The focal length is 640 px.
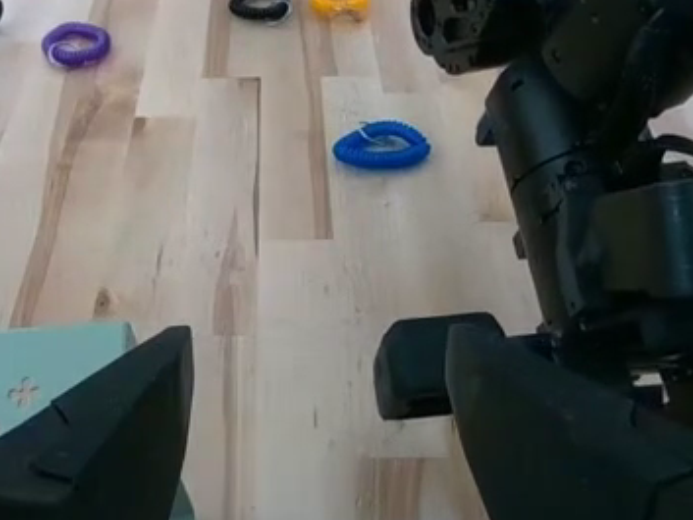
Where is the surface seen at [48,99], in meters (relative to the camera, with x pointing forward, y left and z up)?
(0.429, 0.214, 0.115)

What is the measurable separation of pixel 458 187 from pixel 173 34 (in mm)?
260

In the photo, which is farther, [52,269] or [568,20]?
[52,269]

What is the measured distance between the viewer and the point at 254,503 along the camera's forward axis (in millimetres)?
277

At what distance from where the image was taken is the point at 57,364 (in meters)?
0.147

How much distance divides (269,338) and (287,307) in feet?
0.071

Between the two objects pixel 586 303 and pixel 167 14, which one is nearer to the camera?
pixel 586 303

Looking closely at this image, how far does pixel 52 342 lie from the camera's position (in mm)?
152

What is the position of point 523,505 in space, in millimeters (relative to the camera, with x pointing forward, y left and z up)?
(87, -22, -32)

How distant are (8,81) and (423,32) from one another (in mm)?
318

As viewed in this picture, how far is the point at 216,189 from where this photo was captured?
0.389 m

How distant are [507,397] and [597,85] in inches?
7.04

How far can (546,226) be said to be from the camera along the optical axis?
24.6 centimetres

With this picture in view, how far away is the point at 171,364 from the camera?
86 mm

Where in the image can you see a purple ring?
[77,42]

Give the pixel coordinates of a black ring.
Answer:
(262, 0)

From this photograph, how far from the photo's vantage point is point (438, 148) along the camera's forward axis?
0.427 metres

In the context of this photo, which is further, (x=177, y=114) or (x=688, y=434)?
(x=177, y=114)

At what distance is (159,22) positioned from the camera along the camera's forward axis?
497 millimetres

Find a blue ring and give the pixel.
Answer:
(381,148)
